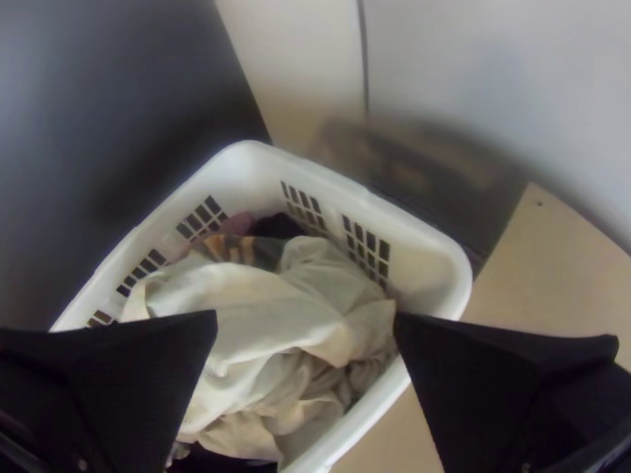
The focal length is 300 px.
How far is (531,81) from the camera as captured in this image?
0.291m

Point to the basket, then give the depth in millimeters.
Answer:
(427, 272), 300 millimeters

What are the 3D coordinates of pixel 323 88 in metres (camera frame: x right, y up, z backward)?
(0.024, 0.378, -0.709)

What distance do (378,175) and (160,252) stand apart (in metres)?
0.583

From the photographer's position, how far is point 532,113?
0.325 meters

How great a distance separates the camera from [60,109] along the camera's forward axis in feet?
1.773

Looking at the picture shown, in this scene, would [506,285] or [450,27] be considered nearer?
[506,285]

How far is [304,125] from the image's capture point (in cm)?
91.9

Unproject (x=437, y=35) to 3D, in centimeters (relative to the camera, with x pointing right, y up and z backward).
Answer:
(18.9, 30.6, -35.9)

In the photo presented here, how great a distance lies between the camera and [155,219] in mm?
419

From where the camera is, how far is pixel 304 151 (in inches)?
41.26

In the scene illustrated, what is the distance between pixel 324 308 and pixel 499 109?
389 millimetres

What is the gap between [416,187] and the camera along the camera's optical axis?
69.7 cm

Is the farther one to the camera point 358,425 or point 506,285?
point 506,285

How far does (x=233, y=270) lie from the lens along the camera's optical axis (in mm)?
315

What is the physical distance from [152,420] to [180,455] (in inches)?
13.93

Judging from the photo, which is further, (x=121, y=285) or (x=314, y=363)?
(x=121, y=285)

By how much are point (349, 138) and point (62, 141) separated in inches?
31.98
